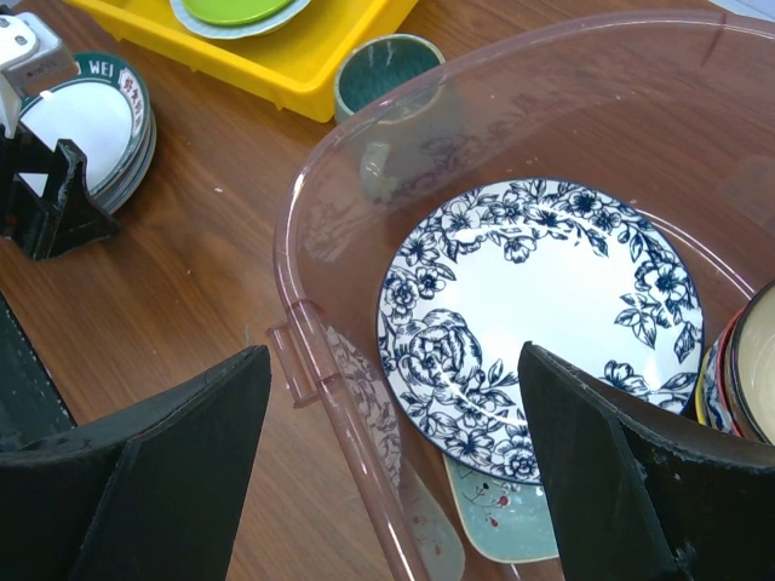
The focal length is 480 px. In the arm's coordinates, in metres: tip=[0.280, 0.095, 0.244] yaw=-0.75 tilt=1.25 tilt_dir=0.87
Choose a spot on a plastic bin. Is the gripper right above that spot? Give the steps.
Plastic bin: pixel (647, 108)
Where the gripper would land: (434, 424)
Gap right in the picture ≈ 0.150 m
Gap up in the picture ≈ 0.191 m
Picture right, in the arm's axes = (cos(yaw), sin(yaw)) = (cos(-0.75), sin(-0.75)) = (0.732, -0.682)
Picture up, in the arm's axes = (-sin(yaw), cos(yaw)) = (0.682, 0.732)
Move = gap right × picture right + gap up × picture up = 0.150 × (0.732, -0.682) + 0.191 × (0.682, 0.732) = (0.240, 0.038) m
Goal = tip + move = (0.280, 0.095) + (0.240, 0.038) = (0.520, 0.133) m
Distance to move = √(0.240² + 0.038²) = 0.243 m
Lined up (within 0.02 m)? 0.243 ≥ 0.02, so no
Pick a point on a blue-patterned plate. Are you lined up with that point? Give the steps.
Blue-patterned plate: pixel (550, 263)
Where the gripper would land: (434, 424)
Gap right in the picture ≈ 0.089 m
Gap up in the picture ≈ 0.114 m
Picture right, in the arm's axes = (cos(yaw), sin(yaw)) = (cos(-0.75), sin(-0.75)) = (0.732, -0.682)
Picture up, in the arm's axes = (-sin(yaw), cos(yaw)) = (0.682, 0.732)
Move = gap right × picture right + gap up × picture up = 0.089 × (0.732, -0.682) + 0.114 × (0.682, 0.732) = (0.143, 0.023) m
Goal = tip + move = (0.280, 0.095) + (0.143, 0.023) = (0.423, 0.118) m
Distance to move = √(0.143² + 0.023²) = 0.145 m
Lined up (within 0.02 m)? 0.145 ≥ 0.02, so no
